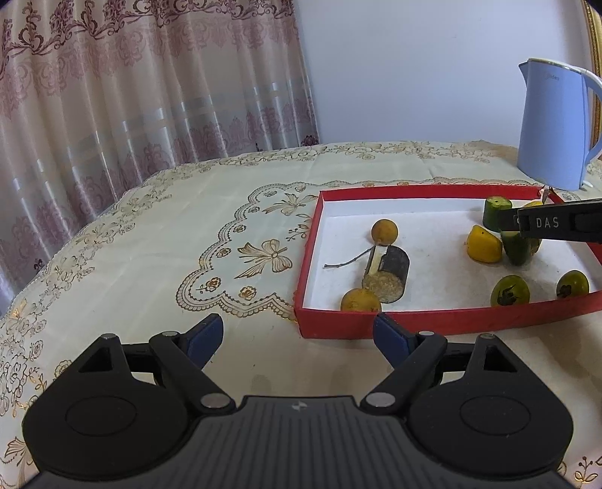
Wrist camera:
The real-world distance between the surface at column 172, row 285 and the surface at column 353, row 245 is approximately 19.9 cm.
The surface at column 284, row 114 is at a depth of 120.3 cm.
From the viewpoint of this photo, the tablecloth seen at column 151, row 240 is 37.9 cm away.
Of the pair the surface at column 362, row 38 and the surface at column 172, row 285, the one farther out is the surface at column 362, row 38.
The actual distance between the surface at column 362, row 38 and the tablecloth seen at column 151, row 240 is close to 116.9 cm.
Looking at the surface at column 252, row 286 and the surface at column 415, row 208, the one further back is the surface at column 415, row 208.
The distance between the lens and the surface at column 353, row 245 is 28.6 cm.
